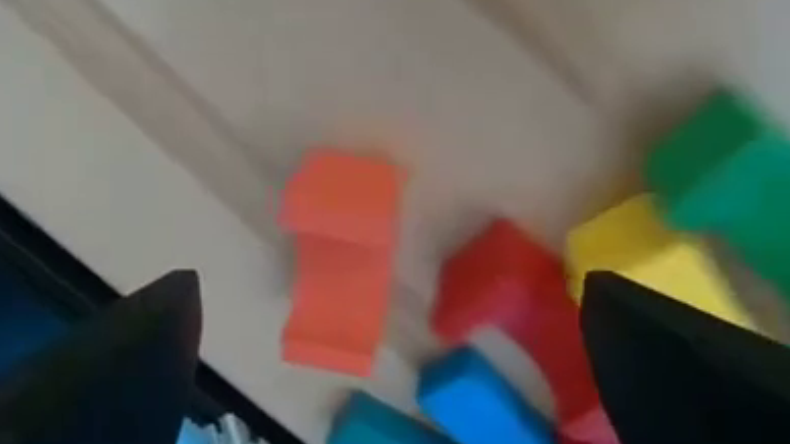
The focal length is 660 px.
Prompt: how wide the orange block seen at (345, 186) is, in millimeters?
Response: It measures about 30 mm.

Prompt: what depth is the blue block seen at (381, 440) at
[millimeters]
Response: Close to 236 mm.

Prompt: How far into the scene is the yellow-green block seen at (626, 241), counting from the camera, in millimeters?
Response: I'd say 167 mm.

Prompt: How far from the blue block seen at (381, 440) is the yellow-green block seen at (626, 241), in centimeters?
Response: They're about 11.8 cm apart.

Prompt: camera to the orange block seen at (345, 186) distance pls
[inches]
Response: I'd say 7.3 in.

